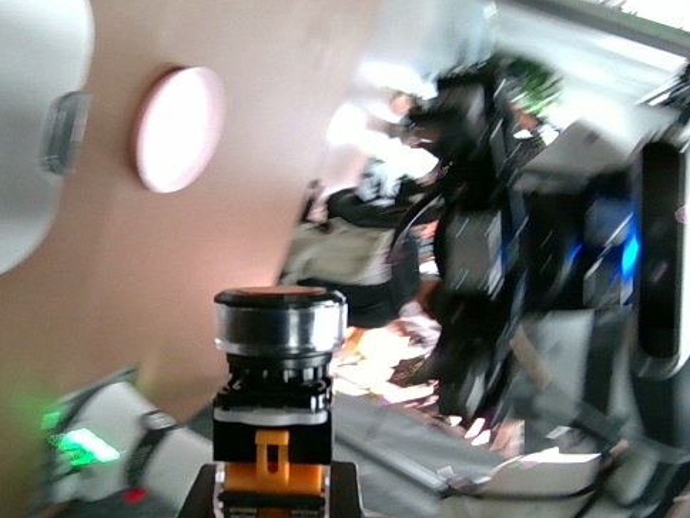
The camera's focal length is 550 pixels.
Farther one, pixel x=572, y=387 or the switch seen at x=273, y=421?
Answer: pixel x=572, y=387
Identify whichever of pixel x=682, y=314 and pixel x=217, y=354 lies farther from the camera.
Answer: pixel x=217, y=354
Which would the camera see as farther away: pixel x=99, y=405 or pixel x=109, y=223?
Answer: pixel x=99, y=405
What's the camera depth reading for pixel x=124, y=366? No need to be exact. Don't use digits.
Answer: thirty-eight inches
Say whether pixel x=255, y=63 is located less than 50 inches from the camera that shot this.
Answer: yes
